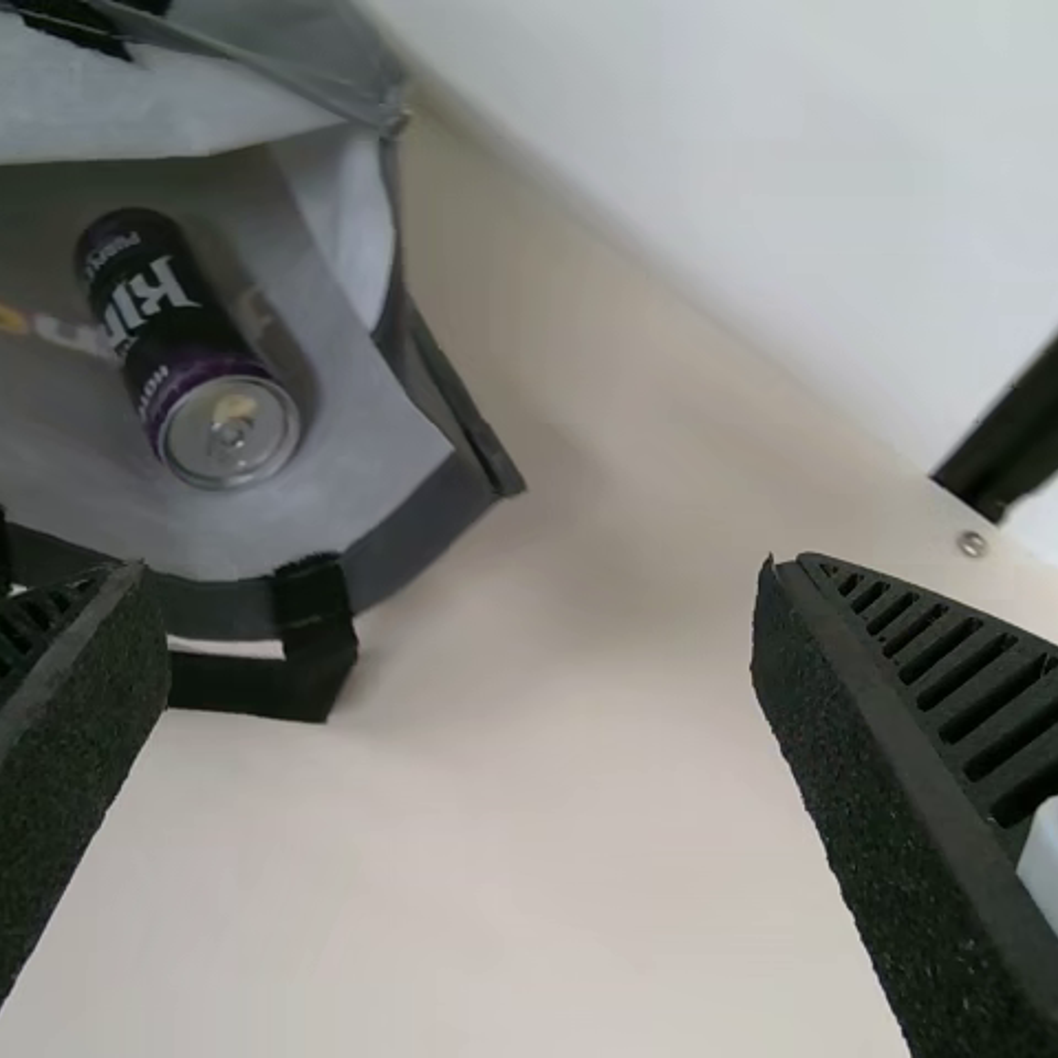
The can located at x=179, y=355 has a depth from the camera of 32.4 cm.
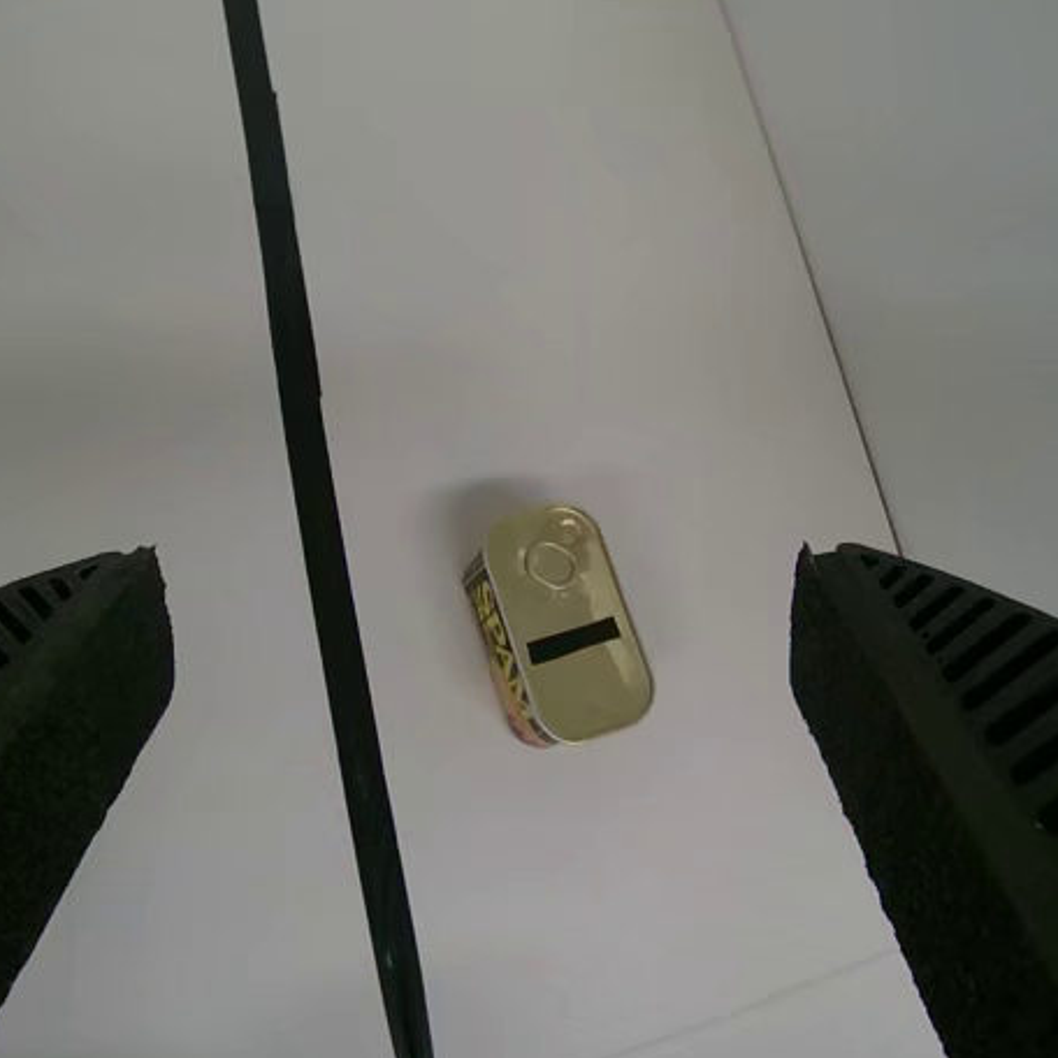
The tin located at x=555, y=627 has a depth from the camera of 38.7 cm.
